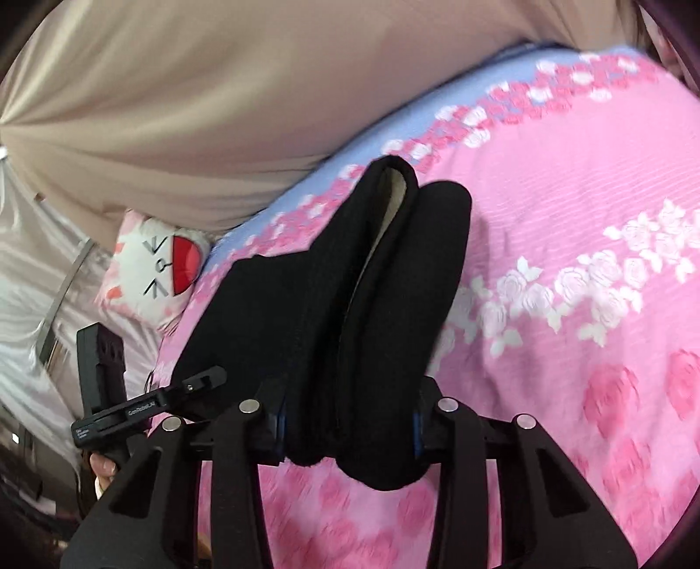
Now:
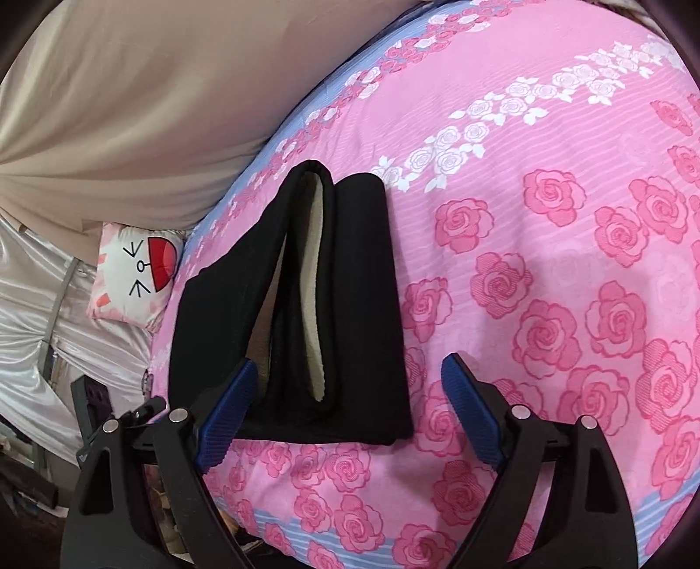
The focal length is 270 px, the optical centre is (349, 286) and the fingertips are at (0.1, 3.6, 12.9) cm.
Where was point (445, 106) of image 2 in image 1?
[596, 210]
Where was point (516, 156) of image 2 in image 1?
[669, 325]
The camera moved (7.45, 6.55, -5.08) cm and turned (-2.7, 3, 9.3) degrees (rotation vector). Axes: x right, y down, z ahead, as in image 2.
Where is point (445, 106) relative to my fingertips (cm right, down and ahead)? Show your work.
In image 1: (596, 210)
Lens distortion: too large to triangulate
Depth by eye ≈ 17.8 cm
Right of the camera ≈ 8.1 cm
Down from the camera ≈ -15.1 cm
Offset = (right, down, depth) - fingertips = (8.1, -15.1, 17.8) - (0.1, 3.6, 12.9) = (8.0, -18.7, 4.9) cm
Between the fingers? no
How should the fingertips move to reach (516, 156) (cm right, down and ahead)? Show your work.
In image 1: (669, 325)
Lens distortion: too large to triangulate
Depth by eye ≈ 12.0 cm
Right of the camera ≈ 9.7 cm
Down from the camera ≈ -7.5 cm
Offset = (right, down, depth) - fingertips = (9.7, -7.5, 12.0) - (0.1, 3.6, 12.9) = (9.6, -11.1, -0.9) cm
Between the fingers? no
